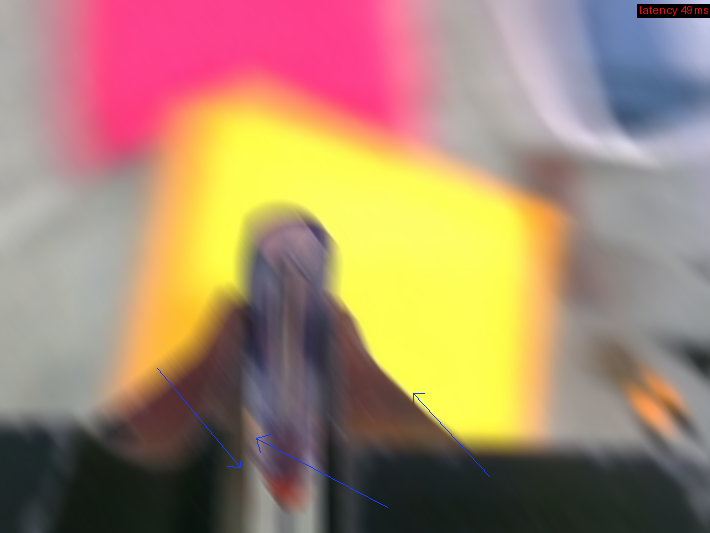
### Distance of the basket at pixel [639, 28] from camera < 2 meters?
yes

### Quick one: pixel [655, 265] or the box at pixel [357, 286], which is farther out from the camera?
pixel [655, 265]

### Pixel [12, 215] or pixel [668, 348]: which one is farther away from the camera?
pixel [668, 348]

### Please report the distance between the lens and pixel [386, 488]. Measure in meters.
0.035 meters

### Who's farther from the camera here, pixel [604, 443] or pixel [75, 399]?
pixel [604, 443]

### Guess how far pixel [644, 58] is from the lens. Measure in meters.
0.681 meters

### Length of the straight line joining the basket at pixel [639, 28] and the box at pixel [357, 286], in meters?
0.532 meters

